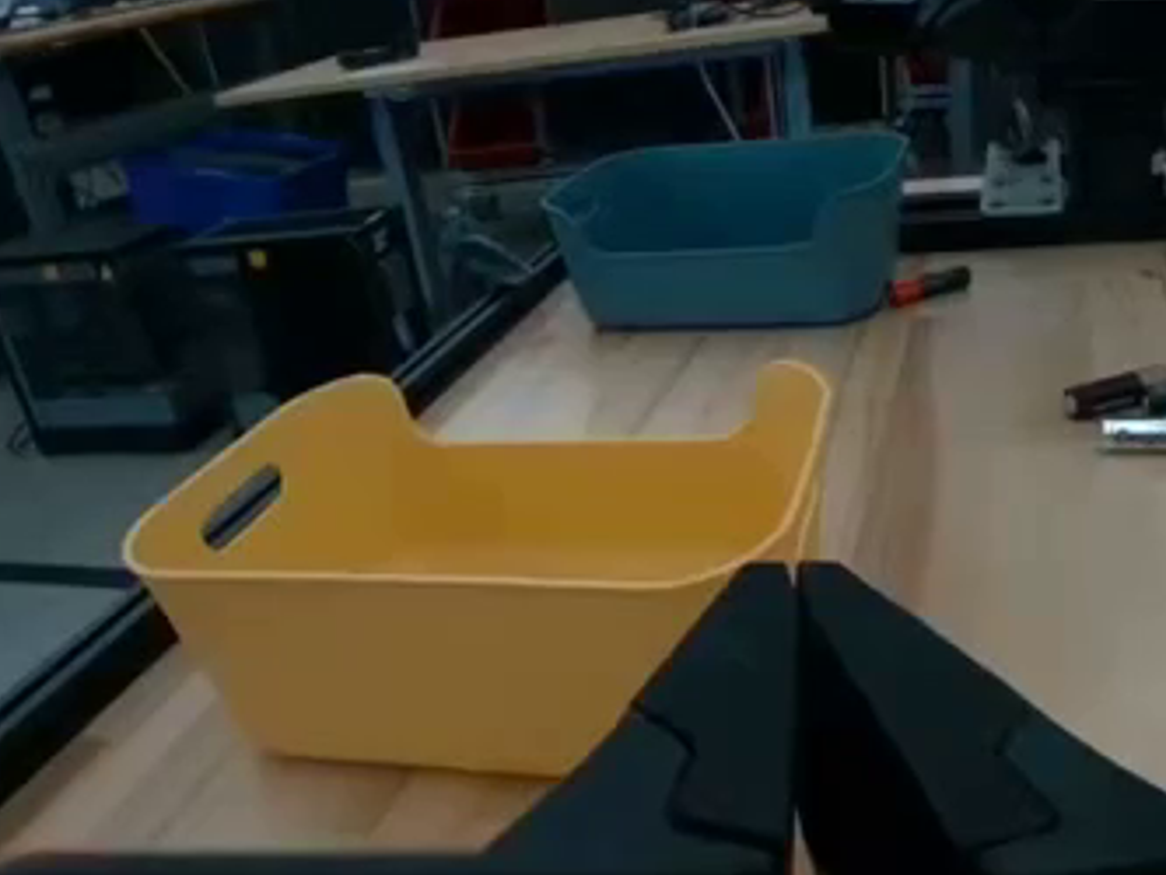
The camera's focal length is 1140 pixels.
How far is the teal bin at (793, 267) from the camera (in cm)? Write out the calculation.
Physical size ≈ 19.4 cm
Opposite edges: (555, 237), (895, 227)
Apparent size = sqrt((895 - 555)^2 + (237 - 227)^2) = 340 px
Distance = focal length * physical size / apparent size = 1140 * 19.4 / 340 = 65.0 cm
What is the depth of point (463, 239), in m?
3.620
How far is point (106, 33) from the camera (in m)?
3.369
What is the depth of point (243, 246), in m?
2.509
